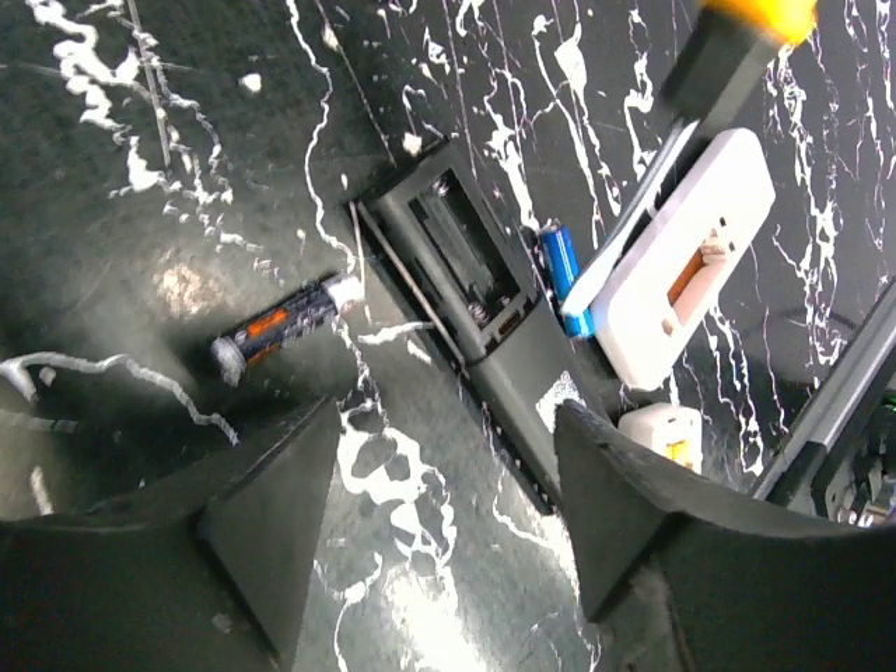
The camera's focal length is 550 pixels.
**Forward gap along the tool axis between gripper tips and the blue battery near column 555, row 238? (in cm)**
About 7.3 cm along the axis.

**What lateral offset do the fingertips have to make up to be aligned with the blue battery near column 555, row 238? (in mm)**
39 mm right or so.

